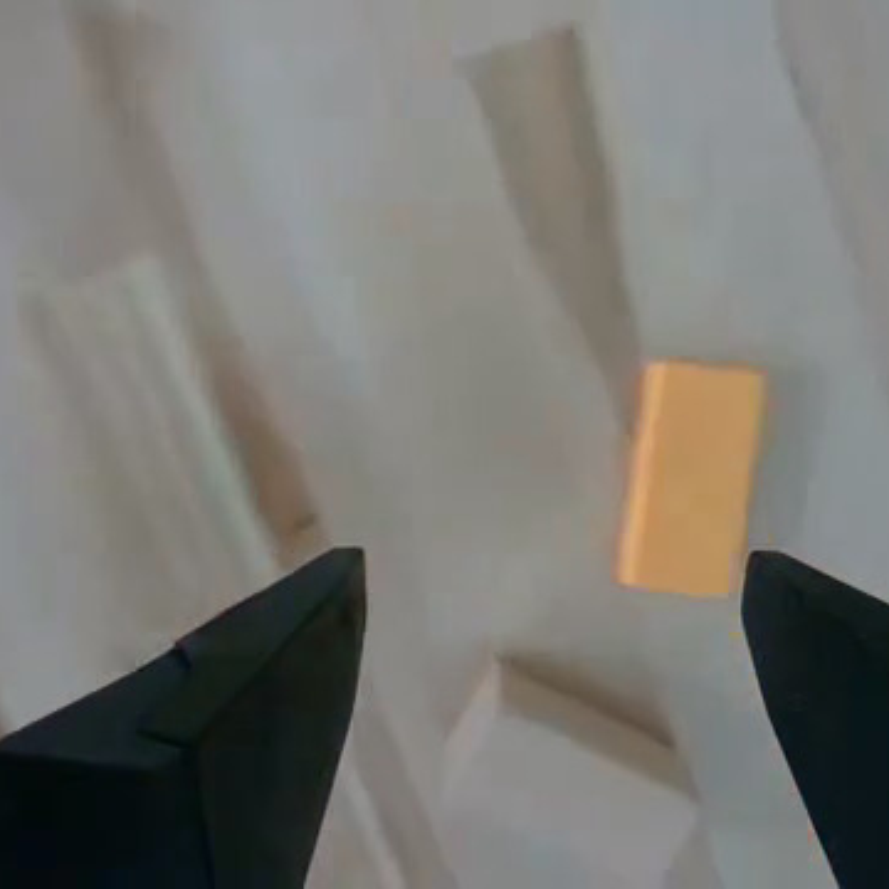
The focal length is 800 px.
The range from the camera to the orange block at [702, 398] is 203 millimeters.
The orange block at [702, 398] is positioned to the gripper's right.
